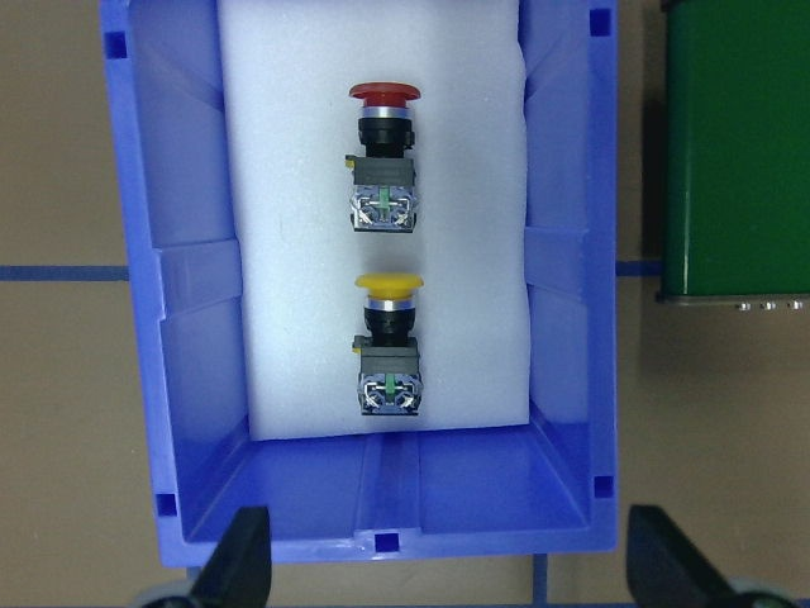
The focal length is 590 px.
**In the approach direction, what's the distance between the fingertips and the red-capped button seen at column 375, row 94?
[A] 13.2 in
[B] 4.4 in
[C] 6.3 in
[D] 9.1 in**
C

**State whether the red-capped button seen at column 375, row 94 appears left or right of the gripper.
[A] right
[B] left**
B

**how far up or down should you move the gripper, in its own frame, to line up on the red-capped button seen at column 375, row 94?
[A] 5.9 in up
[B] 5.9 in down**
A

